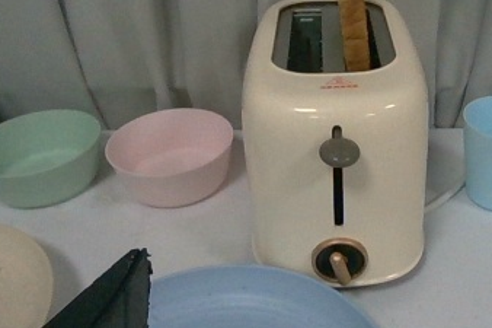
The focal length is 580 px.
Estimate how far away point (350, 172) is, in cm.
37.4
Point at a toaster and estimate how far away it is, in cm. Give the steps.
Location: (336, 137)
Edge pixels: (245, 141), (427, 141)
Apparent size = 427 - 245 = 182 px
True size: about 12.2 cm
Depth = focal length * true size / apparent size = 580 * 12.2 / 182 = 38.9 cm
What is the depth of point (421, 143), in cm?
39.1
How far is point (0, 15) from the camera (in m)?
0.548
